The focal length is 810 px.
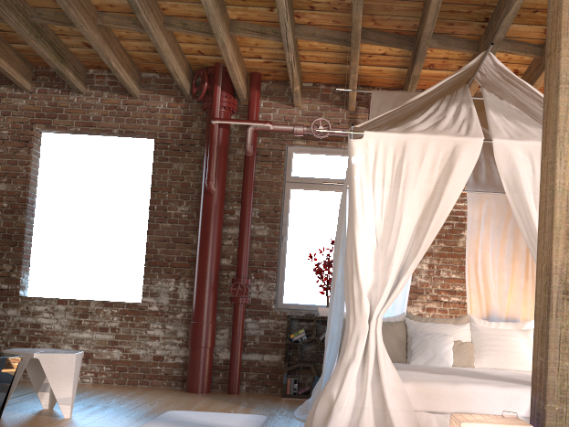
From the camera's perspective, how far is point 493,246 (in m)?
7.27

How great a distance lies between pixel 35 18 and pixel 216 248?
9.02ft

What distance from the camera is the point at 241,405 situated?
293 inches

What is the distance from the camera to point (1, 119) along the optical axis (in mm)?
9071

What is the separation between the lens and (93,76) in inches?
356

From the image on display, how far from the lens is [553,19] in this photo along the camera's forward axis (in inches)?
144

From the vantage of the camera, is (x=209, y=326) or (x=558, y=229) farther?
(x=209, y=326)

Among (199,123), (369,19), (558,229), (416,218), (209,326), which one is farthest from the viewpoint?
(199,123)

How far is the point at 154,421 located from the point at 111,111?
13.1 feet

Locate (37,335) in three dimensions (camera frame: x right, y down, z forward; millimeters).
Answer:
(-2584, 1290, 8763)

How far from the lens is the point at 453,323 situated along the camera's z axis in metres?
7.17

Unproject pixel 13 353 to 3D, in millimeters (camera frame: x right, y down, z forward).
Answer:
(-2021, 1055, 6242)

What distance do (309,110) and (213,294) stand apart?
2246 mm

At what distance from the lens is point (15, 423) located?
232 inches

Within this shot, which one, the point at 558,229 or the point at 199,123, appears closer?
the point at 558,229

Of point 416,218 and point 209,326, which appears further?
point 209,326

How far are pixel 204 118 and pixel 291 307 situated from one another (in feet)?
7.43

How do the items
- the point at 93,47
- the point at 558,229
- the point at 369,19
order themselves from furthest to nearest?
the point at 93,47
the point at 369,19
the point at 558,229

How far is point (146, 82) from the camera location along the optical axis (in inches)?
354

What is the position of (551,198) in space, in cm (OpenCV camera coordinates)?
(117, -7, 346)

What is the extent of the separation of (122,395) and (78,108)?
3190mm

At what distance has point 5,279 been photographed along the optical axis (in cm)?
886

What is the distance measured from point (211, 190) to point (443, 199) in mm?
3742
